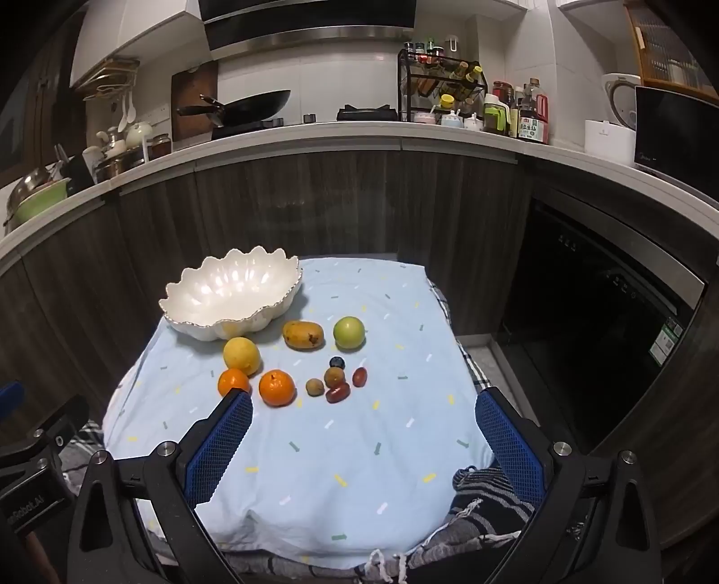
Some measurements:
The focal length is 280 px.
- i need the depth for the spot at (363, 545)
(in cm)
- 18.9 cm
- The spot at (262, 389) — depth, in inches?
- 12.5 in
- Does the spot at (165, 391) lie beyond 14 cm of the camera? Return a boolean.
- True
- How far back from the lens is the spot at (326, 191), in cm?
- 69.2 cm
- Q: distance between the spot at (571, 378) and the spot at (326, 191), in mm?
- 812 mm
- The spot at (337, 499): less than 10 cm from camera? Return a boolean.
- False
